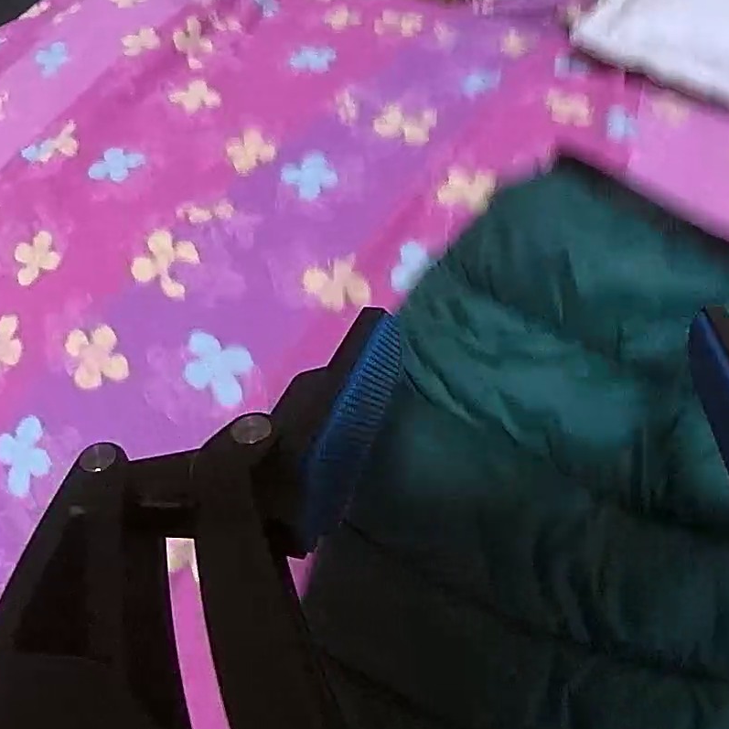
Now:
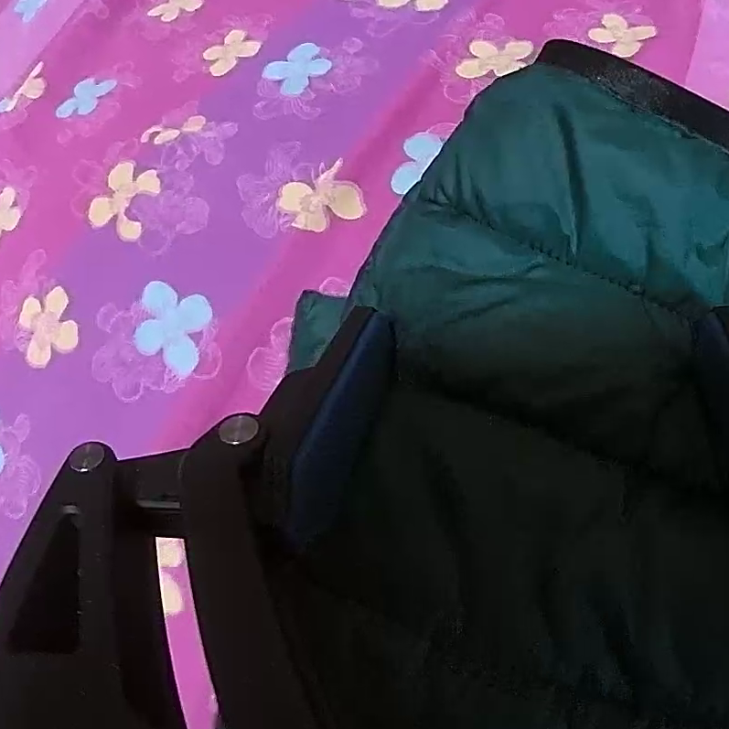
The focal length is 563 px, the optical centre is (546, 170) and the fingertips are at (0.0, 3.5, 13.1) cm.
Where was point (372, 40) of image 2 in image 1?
[370, 161]
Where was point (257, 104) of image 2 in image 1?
[279, 202]
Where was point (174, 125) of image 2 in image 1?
[206, 208]
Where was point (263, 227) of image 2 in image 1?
[292, 300]
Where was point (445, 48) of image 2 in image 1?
[429, 177]
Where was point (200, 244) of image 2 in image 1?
[238, 307]
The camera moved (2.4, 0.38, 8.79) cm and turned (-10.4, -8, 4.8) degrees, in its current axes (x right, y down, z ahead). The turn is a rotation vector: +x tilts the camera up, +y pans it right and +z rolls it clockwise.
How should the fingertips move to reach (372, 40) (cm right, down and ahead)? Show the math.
Same point in image 1: (370, 161)
Lens distortion: small
Without the rotation = (370, 161) rotated by (10.4, 8, -4.8) degrees = (447, 71)
Parallax in x = 447 - 372 = 75 px
Pixels from centre = 447 - 546 = -99 px
Depth = (focal length × move right - pixels from centre × move ahead) / parallax = (563 × 2.4 - (-99) × 8.79) / 75 = (1351.2 - (-870.21)) / 75 = 2221.41 / 75 = 29.6 cm
Right of the camera ≈ -9.6 cm
Down from the camera ≈ -7.2 cm
Offset = (right, down, depth) - fingertips = (-9.6, -7.2, 29.6) - (0.0, 3.5, 13.1) = (-9.6, -10.7, 16.5) cm
Between the fingers? no
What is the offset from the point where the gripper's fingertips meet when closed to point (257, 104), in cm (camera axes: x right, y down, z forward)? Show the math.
Same point in image 1: (279, 202)
Lens distortion: significant, but it mostly cancels in the depth
Without the rotation = (279, 202) rotated by (10.4, 8, -4.8) degrees = (369, 118)
Parallax in x = 369 - 257 = 112 px
Pixels from centre = 369 - 546 = -177 px
Depth = (focal length × move right - pixels from centre × move ahead) / parallax = (563 × 2.4 - (-177) × 8.79) / 112 = (1351.2 - (-1555.83)) / 112 = 2907.03 / 112 = 26.0 cm
Right of the camera ≈ -14.8 cm
Down from the camera ≈ -3.4 cm
Offset = (right, down, depth) - fingertips = (-14.8, -3.4, 26.0) - (0.0, 3.5, 13.1) = (-14.8, -6.9, 12.9) cm
Between the fingers? no
